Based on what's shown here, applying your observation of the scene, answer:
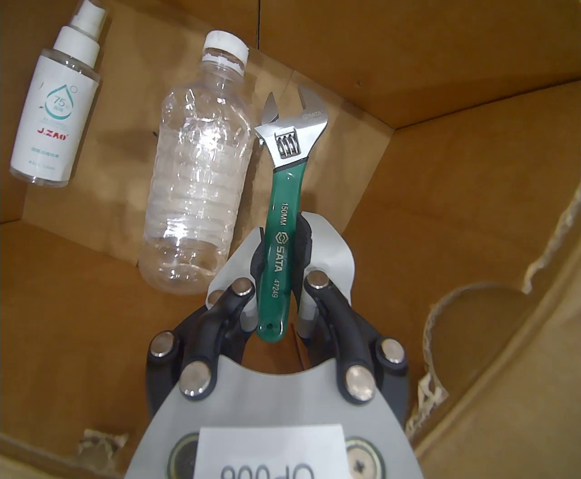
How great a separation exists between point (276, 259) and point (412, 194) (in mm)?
102

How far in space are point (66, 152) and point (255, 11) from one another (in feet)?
0.562

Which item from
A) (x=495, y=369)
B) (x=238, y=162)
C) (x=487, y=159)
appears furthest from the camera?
(x=238, y=162)

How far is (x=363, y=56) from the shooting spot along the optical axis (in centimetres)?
12.3

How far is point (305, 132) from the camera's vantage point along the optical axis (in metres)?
0.120

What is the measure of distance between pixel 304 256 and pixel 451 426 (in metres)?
0.085

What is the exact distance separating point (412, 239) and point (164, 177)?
166 mm

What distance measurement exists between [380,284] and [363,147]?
0.419 feet

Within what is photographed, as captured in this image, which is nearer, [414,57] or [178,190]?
[414,57]

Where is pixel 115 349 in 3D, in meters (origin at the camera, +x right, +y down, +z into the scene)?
(-0.100, 0.070, 0.126)

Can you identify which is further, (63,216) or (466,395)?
(63,216)

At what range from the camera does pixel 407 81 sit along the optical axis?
0.412 feet

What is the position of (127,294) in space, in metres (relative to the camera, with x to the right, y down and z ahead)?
(-0.124, 0.049, 0.171)

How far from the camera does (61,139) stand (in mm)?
151

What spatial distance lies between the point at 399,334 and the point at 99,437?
0.145 meters

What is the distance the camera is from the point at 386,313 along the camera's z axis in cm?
12.2

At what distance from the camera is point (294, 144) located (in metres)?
0.120

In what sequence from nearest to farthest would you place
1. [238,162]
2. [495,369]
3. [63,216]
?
[495,369] → [238,162] → [63,216]

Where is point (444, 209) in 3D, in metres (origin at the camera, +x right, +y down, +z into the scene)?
(0.087, -0.013, 0.114)

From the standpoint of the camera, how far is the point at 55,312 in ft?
0.413

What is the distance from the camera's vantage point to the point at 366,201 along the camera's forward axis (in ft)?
0.648

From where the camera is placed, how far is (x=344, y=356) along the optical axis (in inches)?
2.47

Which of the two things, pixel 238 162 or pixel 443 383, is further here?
pixel 238 162
